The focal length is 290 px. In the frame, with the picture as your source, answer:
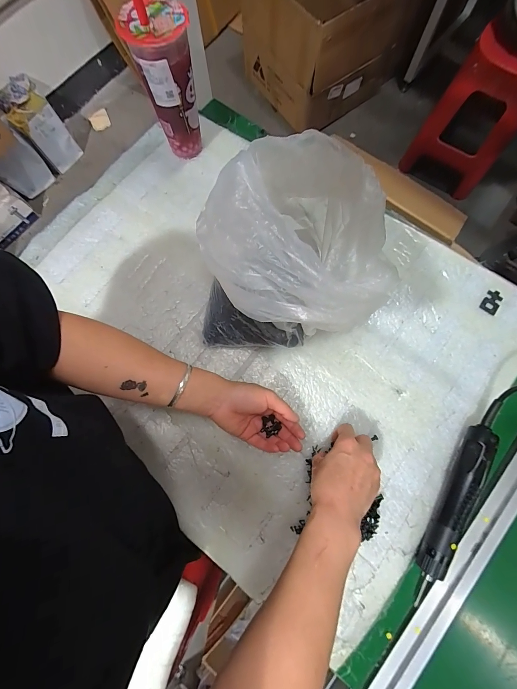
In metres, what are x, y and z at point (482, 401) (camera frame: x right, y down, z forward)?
(0.324, 0.083, 0.425)

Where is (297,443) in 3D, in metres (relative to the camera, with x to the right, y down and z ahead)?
(0.051, 0.131, 0.387)

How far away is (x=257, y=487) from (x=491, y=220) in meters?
1.680

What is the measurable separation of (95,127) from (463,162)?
1785 millimetres

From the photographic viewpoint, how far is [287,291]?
0.252 metres

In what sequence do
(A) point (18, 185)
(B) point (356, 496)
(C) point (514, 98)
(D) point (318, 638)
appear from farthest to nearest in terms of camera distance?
1. (A) point (18, 185)
2. (C) point (514, 98)
3. (B) point (356, 496)
4. (D) point (318, 638)

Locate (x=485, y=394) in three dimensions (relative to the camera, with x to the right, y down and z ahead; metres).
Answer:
(0.331, 0.072, 0.427)

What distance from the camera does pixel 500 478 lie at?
409 millimetres

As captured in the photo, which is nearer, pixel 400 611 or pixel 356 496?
pixel 356 496

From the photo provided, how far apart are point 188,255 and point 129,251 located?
0.099 meters

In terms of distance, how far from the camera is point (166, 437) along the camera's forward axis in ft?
1.398

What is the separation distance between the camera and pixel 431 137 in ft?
4.100

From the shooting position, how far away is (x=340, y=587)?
259mm

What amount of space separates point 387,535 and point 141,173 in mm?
691

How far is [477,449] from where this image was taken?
0.379 meters

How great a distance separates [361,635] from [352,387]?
12.22 inches

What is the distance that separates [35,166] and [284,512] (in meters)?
1.702

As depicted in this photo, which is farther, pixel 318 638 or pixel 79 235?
pixel 79 235

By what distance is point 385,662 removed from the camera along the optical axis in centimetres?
37.0

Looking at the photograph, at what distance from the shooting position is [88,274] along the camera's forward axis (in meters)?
0.482

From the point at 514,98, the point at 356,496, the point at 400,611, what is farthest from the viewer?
the point at 514,98

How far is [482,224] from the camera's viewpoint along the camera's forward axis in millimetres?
1415

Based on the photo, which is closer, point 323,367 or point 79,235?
point 323,367
